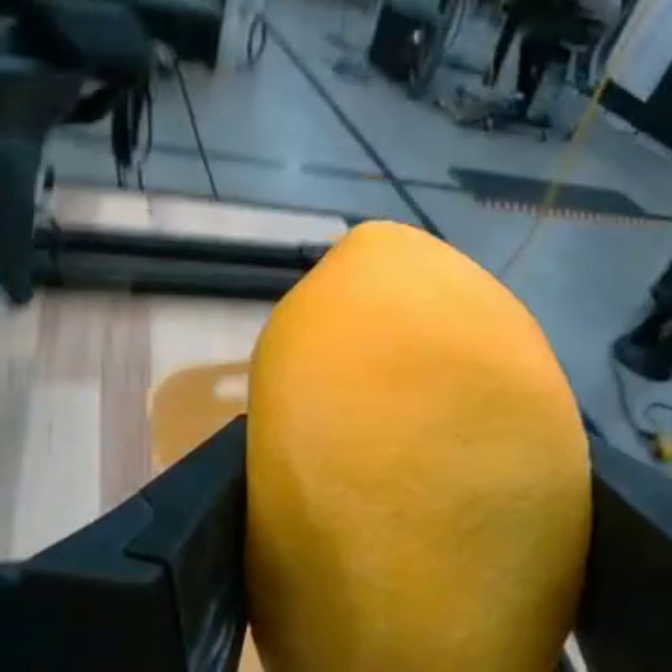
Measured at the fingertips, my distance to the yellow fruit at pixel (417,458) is 0.03 meters.
